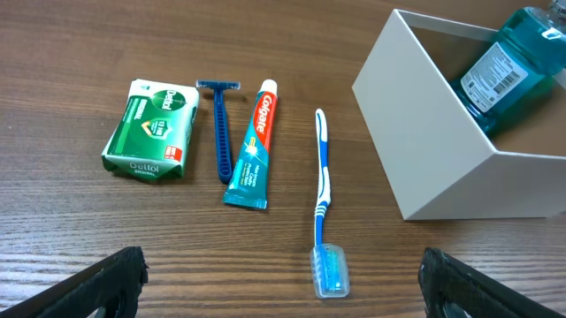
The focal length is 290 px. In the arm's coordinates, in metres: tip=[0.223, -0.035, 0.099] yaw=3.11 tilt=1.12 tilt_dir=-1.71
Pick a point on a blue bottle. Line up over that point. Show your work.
Blue bottle: at (500, 87)
Going straight down, the gripper lands at: (240, 317)
Offset right in the picture ≈ 0.250 m
Offset up in the picture ≈ 0.222 m
Picture right, in the arm's axes = (cos(yaw), sin(yaw)) = (cos(3.11), sin(3.11)) = (-1.000, 0.032)
Picture up, in the arm's axes = (-sin(yaw), cos(yaw)) = (-0.032, -1.000)
Move = offset right * picture right + offset up * picture up = 0.250 * (-1.000, 0.032) + 0.222 * (-0.032, -1.000) = (-0.257, -0.214) m
Goal = tip + move = (0.223, -0.035) + (-0.257, -0.214) = (-0.034, -0.249) m
Distance to move = sqrt((-0.257)^2 + (-0.214)^2) = 0.334 m
Already lined up (within 0.02 m)? 0.334 >= 0.02, so no
